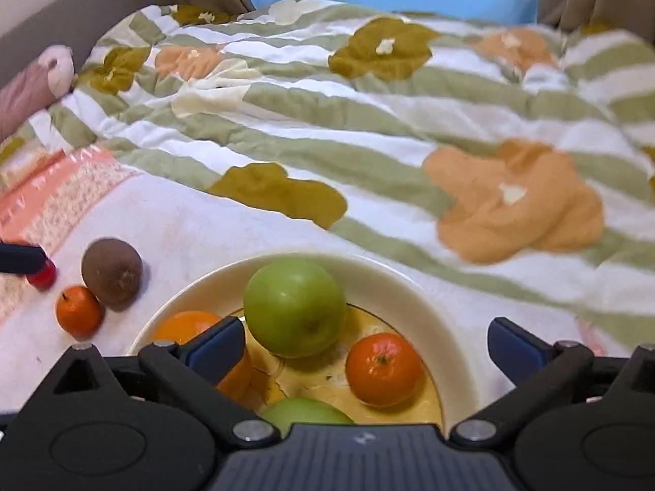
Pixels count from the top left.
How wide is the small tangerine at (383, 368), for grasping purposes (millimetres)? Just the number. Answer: 38
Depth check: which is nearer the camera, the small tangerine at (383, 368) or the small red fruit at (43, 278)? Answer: small tangerine
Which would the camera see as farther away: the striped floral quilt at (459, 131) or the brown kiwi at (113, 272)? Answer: striped floral quilt
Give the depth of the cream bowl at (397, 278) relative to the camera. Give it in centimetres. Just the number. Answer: 20.1
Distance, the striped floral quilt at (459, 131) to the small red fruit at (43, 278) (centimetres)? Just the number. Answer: 61.5
